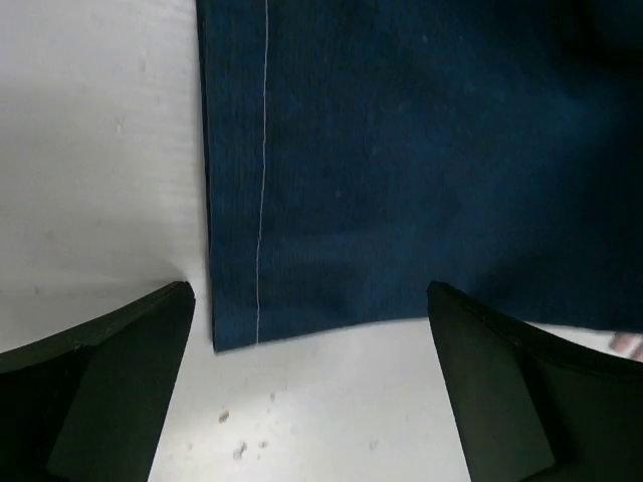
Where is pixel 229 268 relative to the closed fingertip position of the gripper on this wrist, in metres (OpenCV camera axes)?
(-0.031, -0.008, 0.006)

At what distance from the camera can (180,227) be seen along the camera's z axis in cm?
14.1

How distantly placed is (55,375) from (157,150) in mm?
78

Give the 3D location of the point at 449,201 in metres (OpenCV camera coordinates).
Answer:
(0.061, -0.022, 0.190)

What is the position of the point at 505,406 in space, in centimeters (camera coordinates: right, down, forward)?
(4.1, 3.6, 8.7)

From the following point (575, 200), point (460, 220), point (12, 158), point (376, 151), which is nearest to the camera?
point (12, 158)

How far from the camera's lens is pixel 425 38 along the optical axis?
14.8 centimetres

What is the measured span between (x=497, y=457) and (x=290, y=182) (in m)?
0.109

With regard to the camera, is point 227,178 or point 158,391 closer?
point 158,391

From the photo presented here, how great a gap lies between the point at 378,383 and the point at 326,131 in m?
0.146

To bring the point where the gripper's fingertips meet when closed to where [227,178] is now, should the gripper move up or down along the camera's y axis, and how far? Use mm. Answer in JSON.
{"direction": "up", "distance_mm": 41}

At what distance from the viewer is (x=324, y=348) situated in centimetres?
19.5

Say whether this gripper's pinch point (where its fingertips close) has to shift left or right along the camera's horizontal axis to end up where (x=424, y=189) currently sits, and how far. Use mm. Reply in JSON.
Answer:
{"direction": "right", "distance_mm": 52}

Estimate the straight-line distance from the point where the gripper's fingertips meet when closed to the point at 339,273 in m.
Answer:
0.032

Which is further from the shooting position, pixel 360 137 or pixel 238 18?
pixel 360 137

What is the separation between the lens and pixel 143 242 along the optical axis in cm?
13.7

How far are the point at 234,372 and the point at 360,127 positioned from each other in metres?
0.119

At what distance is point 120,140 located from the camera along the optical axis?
0.122 m

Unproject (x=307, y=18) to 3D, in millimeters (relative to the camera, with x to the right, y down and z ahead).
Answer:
(-5, -76, 130)

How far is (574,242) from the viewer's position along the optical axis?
23.1 centimetres

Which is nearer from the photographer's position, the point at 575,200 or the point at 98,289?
the point at 98,289

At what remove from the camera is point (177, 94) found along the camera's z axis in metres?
0.124

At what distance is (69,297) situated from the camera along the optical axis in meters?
0.134

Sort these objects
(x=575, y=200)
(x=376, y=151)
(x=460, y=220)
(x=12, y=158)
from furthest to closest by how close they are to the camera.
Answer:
(x=575, y=200), (x=460, y=220), (x=376, y=151), (x=12, y=158)

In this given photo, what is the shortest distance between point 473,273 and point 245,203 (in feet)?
0.448

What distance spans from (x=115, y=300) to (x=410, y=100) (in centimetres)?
13.6

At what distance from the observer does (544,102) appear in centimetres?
18.6
